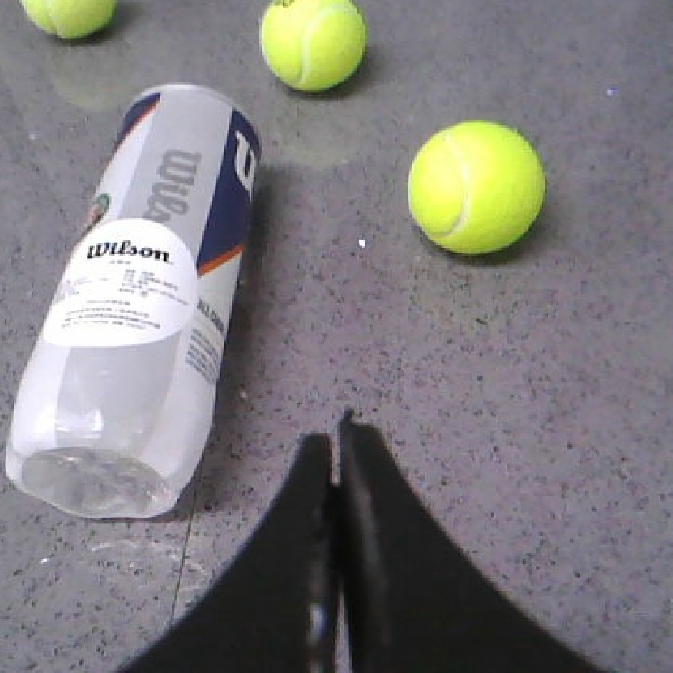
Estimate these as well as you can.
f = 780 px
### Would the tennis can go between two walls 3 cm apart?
no

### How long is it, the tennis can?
21.4 cm

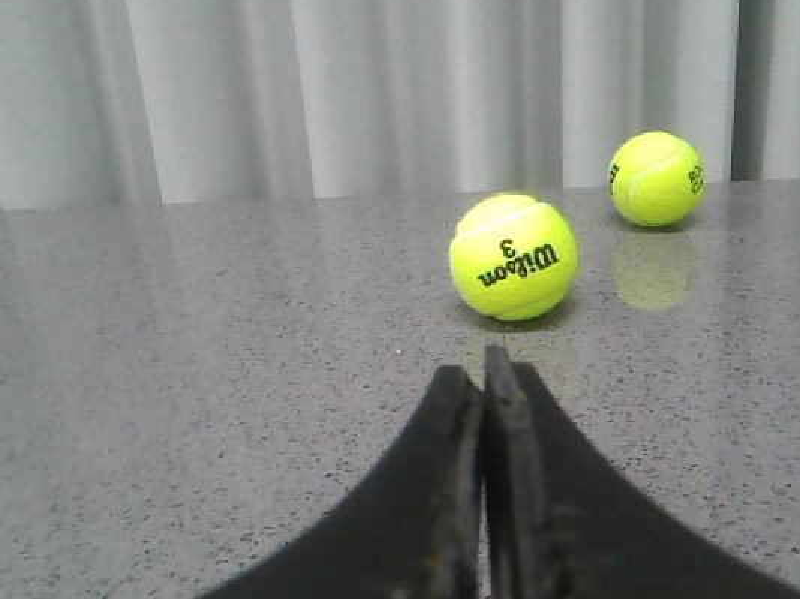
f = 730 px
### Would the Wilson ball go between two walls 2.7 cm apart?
no

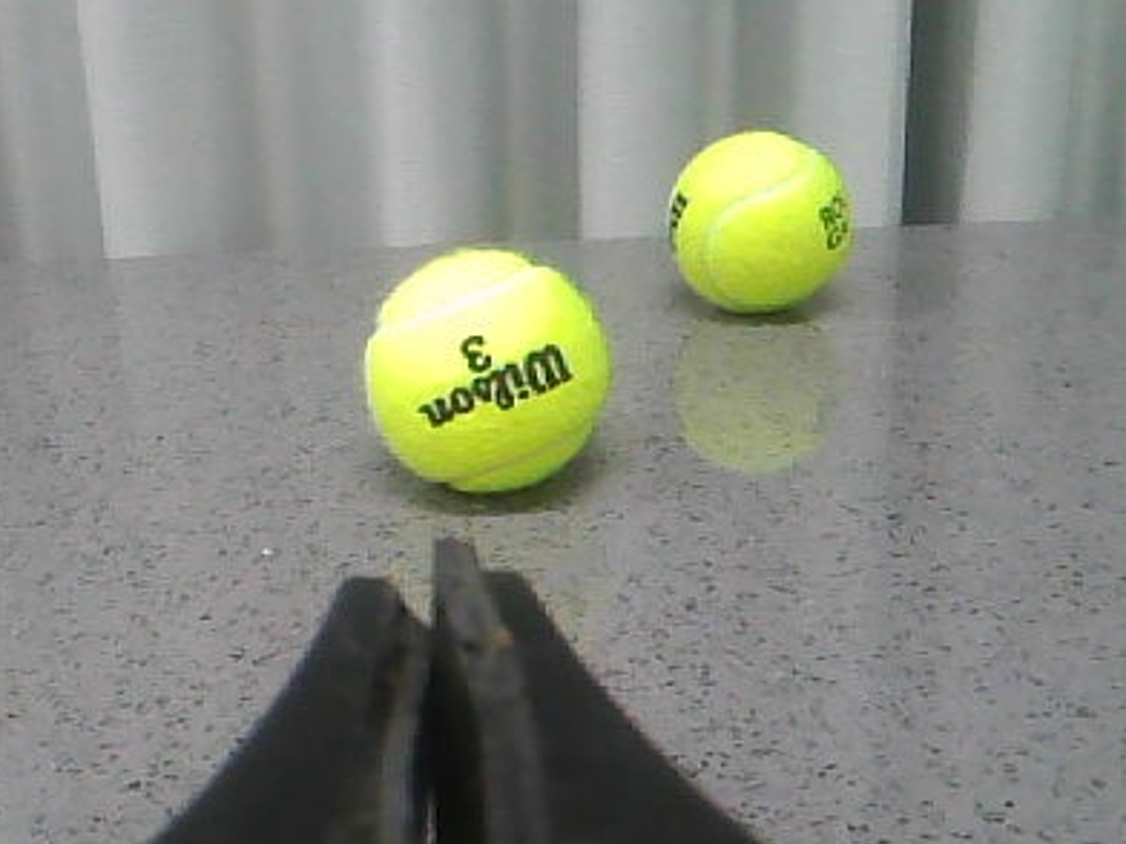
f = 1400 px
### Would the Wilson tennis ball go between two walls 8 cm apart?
yes

